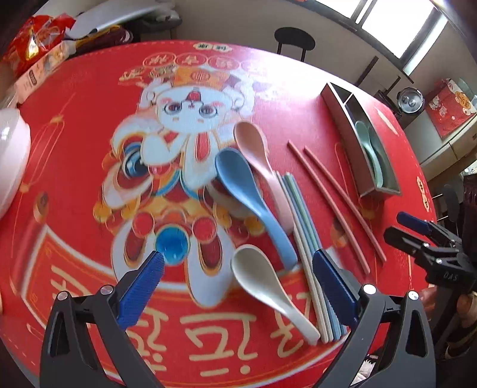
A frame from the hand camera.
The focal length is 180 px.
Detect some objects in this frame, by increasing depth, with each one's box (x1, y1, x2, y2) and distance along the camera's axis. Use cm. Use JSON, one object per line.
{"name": "white spoon", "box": [231, 244, 320, 345], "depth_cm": 16.1}
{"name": "beige chopstick", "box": [275, 171, 331, 343], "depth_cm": 17.0}
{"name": "blue spoon", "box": [215, 148, 298, 270], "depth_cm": 19.7}
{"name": "pink chopstick", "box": [288, 140, 371, 275], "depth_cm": 19.9}
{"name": "pink spoon", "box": [234, 122, 294, 234], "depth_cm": 21.9}
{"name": "pink chopstick", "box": [304, 146, 386, 263], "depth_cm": 25.0}
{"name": "utensil tray", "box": [321, 82, 401, 199], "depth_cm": 27.1}

